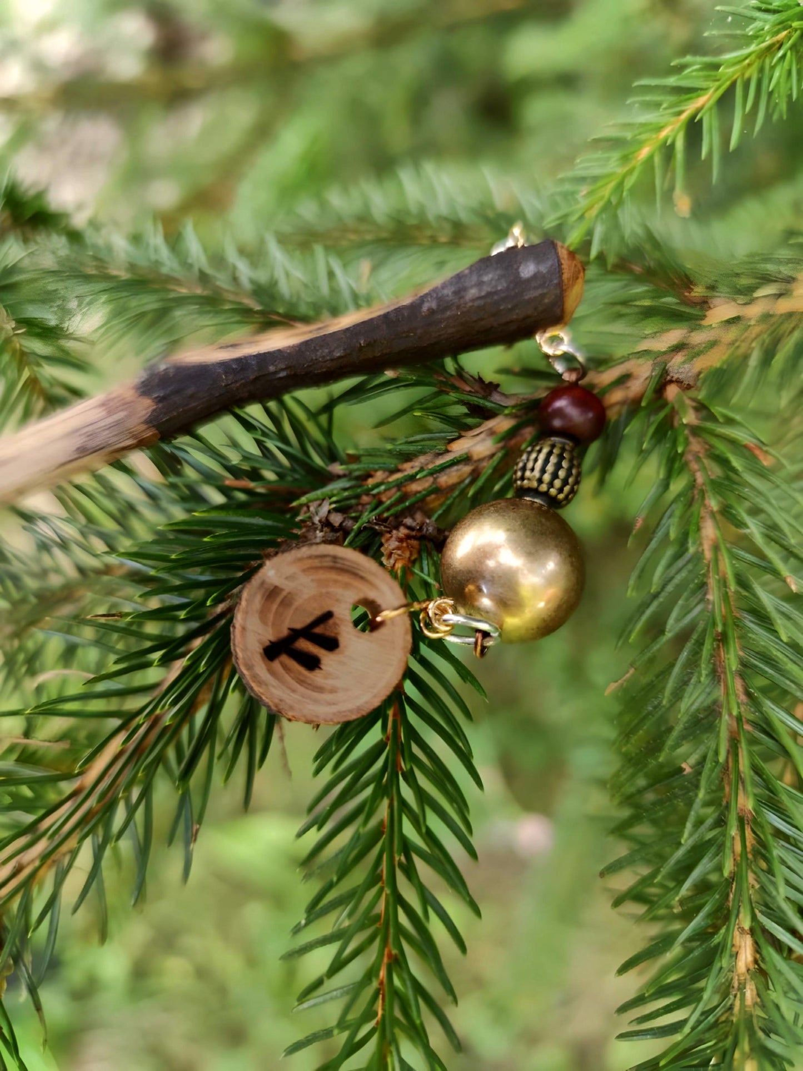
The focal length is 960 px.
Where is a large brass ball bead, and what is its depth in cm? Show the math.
Location: (514, 568)
Edge pixels: (455, 526), (574, 609)
Span in pixels = √((574 − 455)² + (609 − 526)²) = 145 px
Real span ≈ 1.8 cm
Depth = focal length × real span ÷ span in pixels = 960 × 1.8 ÷ 145 = 11.9 cm
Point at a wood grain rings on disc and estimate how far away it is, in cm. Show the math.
Location: (319, 634)
Edge pixels: (302, 546), (336, 722)
Span in pixels = √((336 − 302)² + (722 − 546)²) = 179 px
Real span ≈ 2.1 cm
Depth = focal length × real span ÷ span in pixels = 960 × 2.1 ÷ 179 = 11.3 cm
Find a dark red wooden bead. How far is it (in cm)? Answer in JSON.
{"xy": [572, 413], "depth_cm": 11.9}
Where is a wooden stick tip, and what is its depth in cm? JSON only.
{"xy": [570, 279], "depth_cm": 11.2}
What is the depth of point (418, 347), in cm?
11.5
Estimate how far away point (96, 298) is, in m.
0.132
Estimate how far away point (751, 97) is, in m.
0.111
